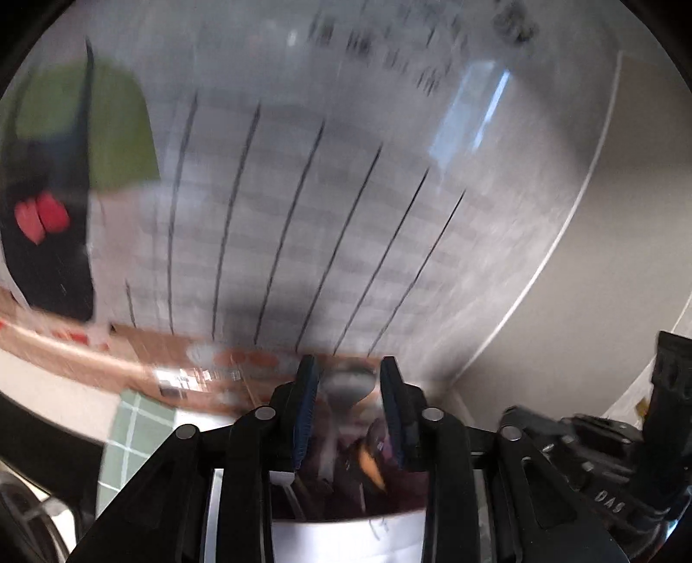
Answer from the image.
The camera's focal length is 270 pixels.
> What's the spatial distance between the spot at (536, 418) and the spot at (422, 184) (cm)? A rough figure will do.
18 cm
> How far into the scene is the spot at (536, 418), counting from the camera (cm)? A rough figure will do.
12 cm
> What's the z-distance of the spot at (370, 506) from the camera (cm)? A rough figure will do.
16 cm
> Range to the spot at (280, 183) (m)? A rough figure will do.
0.16 m
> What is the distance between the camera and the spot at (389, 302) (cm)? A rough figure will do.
24 cm
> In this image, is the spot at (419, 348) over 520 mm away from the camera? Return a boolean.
false
